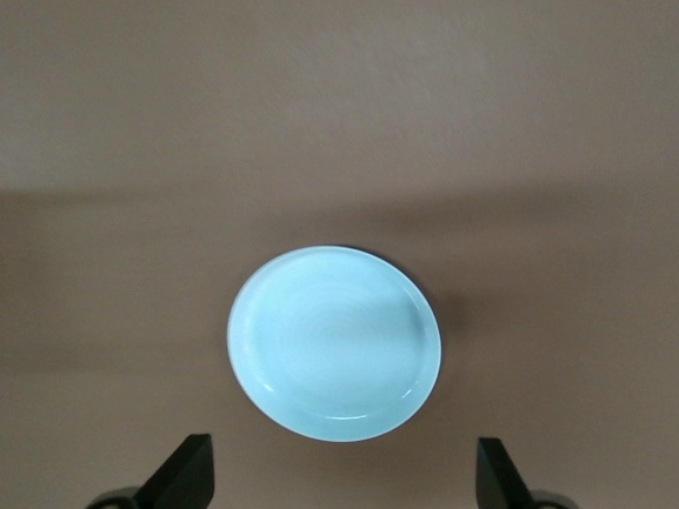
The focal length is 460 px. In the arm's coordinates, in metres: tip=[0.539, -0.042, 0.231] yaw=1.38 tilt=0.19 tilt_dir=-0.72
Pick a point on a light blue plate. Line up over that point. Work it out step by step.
Light blue plate: pixel (335, 349)
Going straight down, the gripper lands at: (389, 280)
Error right in the image: about -0.049 m
Error up in the image: about -0.066 m
Image right, in the arm's axes = (cos(yaw), sin(yaw)) = (cos(1.38), sin(1.38)) = (0.190, 0.982)
Image up, in the arm's axes = (-sin(yaw), cos(yaw)) = (-0.982, 0.190)
Move = error right * image right + error up * image up = -0.049 * (0.190, 0.982) + (-0.066) * (-0.982, 0.190) = (0.056, -0.061) m
New position = tip + move = (0.539, -0.042) + (0.056, -0.061) = (0.595, -0.103) m
Distance to move = sqrt(0.056^2 + (-0.061)^2) = 0.083 m
Lined up before moving (within 0.02 m)? 0.083 >= 0.02, so no
